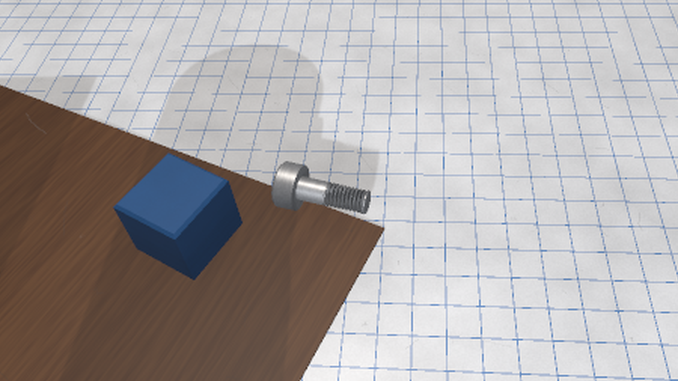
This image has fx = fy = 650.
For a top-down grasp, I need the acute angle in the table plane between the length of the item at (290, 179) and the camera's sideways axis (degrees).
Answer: 19
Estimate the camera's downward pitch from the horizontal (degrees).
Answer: 52
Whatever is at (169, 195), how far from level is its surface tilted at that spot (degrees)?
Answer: 0
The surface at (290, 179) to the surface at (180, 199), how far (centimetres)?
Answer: 5.1
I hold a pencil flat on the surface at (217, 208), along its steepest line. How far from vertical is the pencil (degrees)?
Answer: 0
